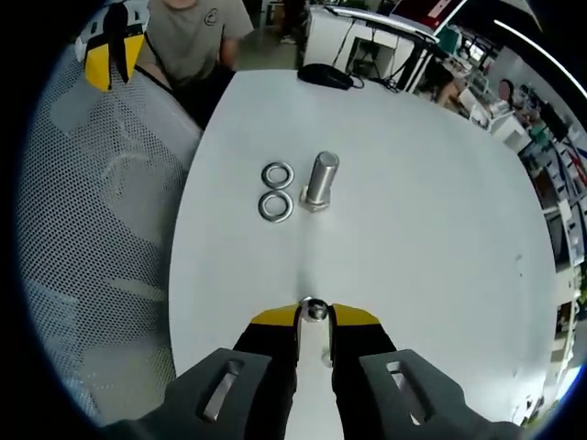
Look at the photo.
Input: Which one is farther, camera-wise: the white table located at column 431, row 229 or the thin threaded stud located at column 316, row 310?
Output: white table
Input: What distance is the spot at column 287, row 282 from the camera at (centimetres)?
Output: 17.0
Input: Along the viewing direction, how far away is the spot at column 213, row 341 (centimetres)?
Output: 13.8
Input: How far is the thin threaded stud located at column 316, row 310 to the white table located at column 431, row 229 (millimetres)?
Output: 187
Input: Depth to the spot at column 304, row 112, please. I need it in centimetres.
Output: 27.0
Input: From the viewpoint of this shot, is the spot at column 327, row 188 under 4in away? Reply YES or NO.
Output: NO
